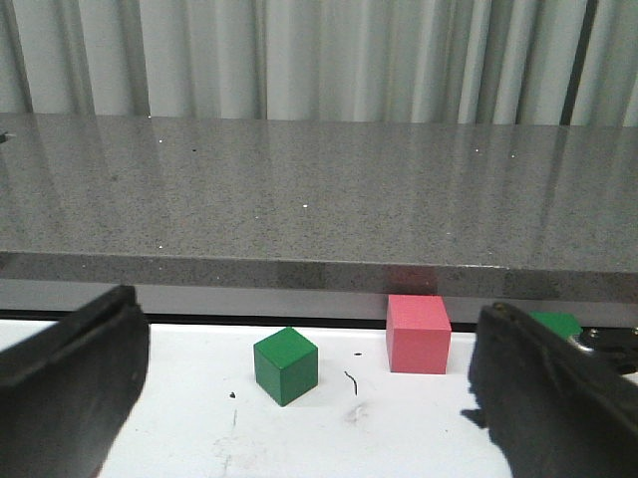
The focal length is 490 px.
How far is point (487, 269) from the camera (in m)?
0.55
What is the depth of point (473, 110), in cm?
112.5
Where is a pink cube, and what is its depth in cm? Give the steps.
Position in the image: (417, 324)
Edge pixels: (417, 372), (419, 295)
Apparent span = √((419 - 417)² + (372 - 295)²) = 77 px
Physical span ≈ 8.2 cm
Depth = focal length × physical span / apparent span = 490 × 8.2 / 77 = 52.2 cm
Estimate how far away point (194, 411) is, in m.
0.48
